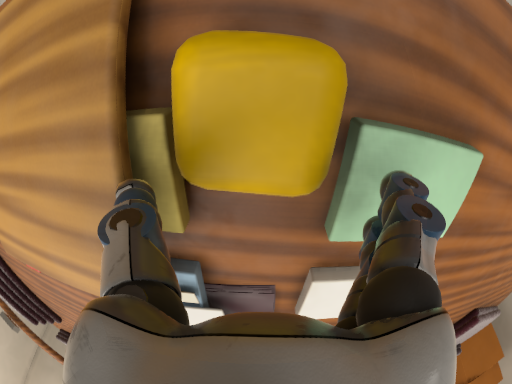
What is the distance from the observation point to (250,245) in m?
0.208

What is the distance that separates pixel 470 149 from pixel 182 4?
241mm

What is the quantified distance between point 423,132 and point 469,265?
1.087 ft

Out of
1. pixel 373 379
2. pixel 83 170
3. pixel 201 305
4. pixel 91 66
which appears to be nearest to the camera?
pixel 373 379

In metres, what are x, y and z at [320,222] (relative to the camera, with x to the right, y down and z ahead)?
(0.058, 0.027, 0.189)

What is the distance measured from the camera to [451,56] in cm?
9.7

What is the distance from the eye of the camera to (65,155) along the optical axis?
10.8 cm

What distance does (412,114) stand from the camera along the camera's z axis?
129 mm

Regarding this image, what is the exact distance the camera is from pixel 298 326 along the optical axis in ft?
0.111

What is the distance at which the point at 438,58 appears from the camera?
0.101m

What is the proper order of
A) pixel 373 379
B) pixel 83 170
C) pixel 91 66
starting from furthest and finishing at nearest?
pixel 83 170
pixel 91 66
pixel 373 379

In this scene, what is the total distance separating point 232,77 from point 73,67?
10.5 centimetres

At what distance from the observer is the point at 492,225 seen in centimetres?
19.0

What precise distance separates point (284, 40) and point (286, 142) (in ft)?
0.155

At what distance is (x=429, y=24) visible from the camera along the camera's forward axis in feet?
0.288

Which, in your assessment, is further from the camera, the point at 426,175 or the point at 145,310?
the point at 426,175

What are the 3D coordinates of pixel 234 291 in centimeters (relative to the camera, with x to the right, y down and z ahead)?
(-2.7, 12.4, 25.2)

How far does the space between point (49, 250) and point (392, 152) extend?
1.041 ft

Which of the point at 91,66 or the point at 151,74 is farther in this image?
the point at 151,74

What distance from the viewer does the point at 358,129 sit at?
123 mm

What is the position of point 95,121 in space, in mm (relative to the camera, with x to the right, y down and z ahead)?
(-94, -41, 99)

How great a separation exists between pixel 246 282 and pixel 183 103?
0.706 feet
